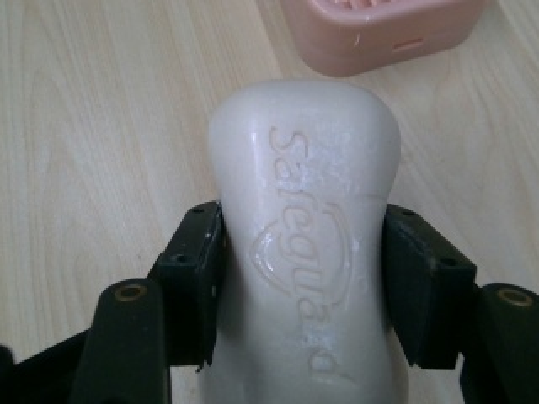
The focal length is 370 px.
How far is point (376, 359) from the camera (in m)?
0.068
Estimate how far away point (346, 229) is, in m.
0.072
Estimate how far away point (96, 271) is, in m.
0.152
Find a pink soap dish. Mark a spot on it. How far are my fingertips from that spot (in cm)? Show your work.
Where the fingertips would meet: at (291, 223), depth: about 11.2 cm
Pink soap dish: at (356, 36), depth: about 14.8 cm
Ahead = object depth - fingertip depth = 14.8 - 11.2 = 3.6 cm
Right of the fingertips: about 2.9 cm
Down from the fingertips: about -7.4 cm
Straight-line distance = sqrt(ahead^2 + right^2 + down^2) = sqrt(3.6^2 + 2.9^2 + (-7.4)^2) = 8.7 cm
